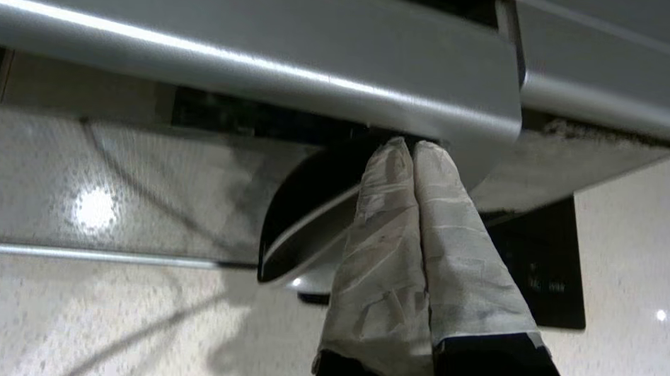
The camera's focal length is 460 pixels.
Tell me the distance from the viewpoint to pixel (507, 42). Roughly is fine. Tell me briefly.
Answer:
The z-distance from the camera to pixel (507, 42) is 5 in.
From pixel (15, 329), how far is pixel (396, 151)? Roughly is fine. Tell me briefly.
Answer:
The distance from pixel (15, 329) to pixel (396, 151) is 12 in.
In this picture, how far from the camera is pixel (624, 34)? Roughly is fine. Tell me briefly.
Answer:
The distance between the lens and pixel (624, 34) is 6 in.
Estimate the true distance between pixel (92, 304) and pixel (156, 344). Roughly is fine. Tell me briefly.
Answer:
The 3D distance between pixel (92, 304) and pixel (156, 344) comes to 2 in.
